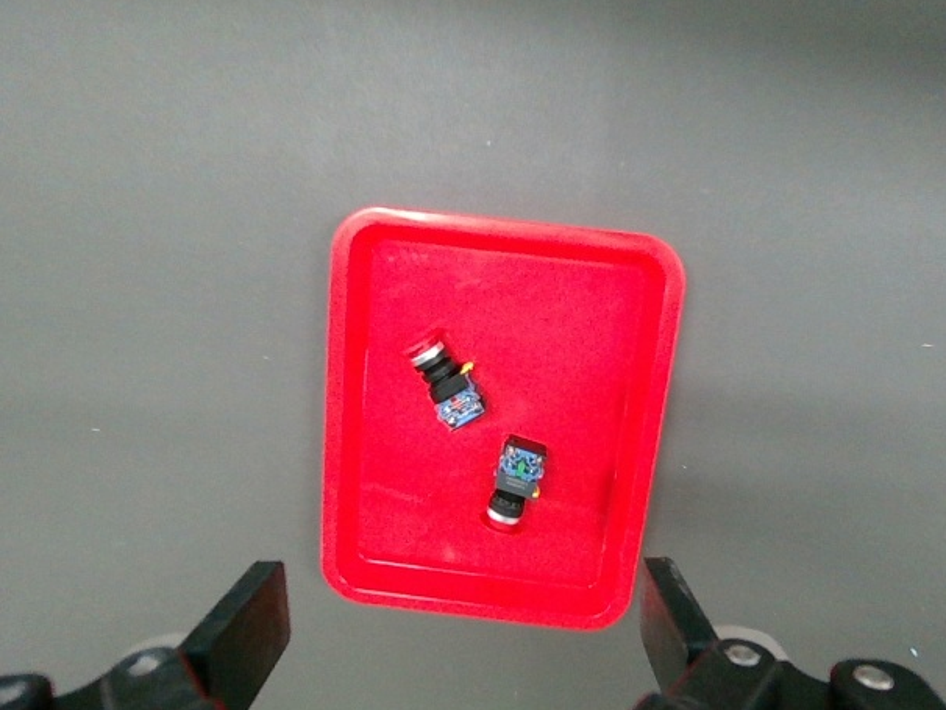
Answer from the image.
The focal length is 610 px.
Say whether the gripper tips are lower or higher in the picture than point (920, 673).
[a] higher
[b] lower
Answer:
a
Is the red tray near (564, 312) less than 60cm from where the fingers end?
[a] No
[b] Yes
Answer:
b
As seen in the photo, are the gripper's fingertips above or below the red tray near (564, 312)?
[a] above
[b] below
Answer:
b
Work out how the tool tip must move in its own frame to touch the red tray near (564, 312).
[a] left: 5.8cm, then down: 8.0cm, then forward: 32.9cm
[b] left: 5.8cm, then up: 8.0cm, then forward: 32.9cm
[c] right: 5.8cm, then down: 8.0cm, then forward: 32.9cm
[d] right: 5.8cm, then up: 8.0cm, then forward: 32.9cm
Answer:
d
